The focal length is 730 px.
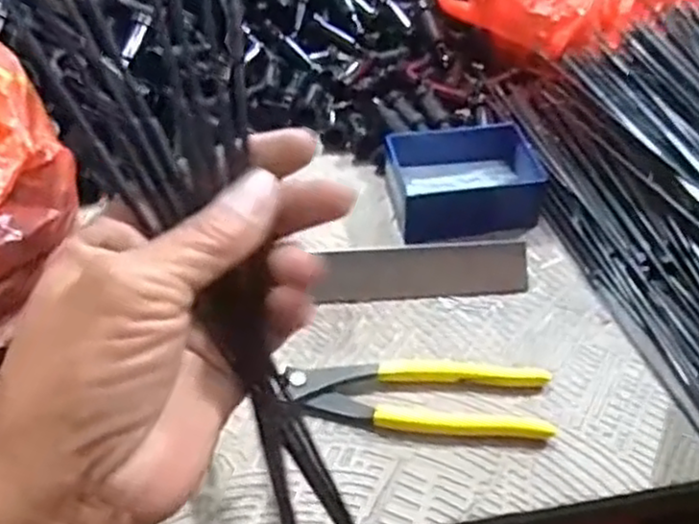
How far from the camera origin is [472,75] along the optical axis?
0.691 metres

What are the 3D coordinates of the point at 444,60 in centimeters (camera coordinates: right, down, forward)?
(9.3, -19.5, 70.0)

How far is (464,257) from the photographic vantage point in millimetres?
510

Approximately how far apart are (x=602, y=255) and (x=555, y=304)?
5.9cm

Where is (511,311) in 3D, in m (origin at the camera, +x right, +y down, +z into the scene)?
(0.113, 0.035, 0.495)

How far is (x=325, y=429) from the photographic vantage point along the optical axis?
43.0 cm

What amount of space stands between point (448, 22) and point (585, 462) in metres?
0.489

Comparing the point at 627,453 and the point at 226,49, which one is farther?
the point at 226,49

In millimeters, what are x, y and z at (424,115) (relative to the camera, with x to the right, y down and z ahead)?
(65, -123, 609)

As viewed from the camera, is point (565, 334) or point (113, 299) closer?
point (113, 299)

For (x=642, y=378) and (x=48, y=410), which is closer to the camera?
(x=48, y=410)

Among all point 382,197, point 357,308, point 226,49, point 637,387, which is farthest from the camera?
point 226,49

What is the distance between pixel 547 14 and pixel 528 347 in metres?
0.298

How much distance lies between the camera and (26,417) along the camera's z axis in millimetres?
188

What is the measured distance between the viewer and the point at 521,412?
1.414 feet

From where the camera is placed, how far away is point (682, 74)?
0.536 m

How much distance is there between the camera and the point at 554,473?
1.324 feet

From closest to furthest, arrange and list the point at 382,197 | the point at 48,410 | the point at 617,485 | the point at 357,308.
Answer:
1. the point at 48,410
2. the point at 617,485
3. the point at 357,308
4. the point at 382,197

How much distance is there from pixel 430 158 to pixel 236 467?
0.275 metres

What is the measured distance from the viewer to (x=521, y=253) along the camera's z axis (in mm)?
507

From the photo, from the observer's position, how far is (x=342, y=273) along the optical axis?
0.498 metres

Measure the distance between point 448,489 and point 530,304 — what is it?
156 millimetres
